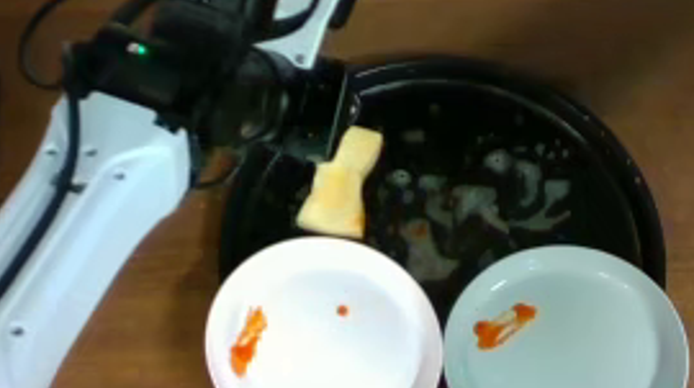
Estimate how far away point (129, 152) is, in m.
0.542
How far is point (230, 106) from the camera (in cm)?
59.7
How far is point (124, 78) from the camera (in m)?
0.571
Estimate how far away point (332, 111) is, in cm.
73.5
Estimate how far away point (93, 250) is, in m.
0.517
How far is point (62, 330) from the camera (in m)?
0.509
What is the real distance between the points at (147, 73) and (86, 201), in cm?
8.4
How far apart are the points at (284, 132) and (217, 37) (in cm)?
12.7
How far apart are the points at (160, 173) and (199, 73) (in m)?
0.057
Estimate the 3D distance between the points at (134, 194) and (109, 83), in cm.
6.3
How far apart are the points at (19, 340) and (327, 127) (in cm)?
30.6
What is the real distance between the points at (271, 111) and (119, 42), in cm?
13.9
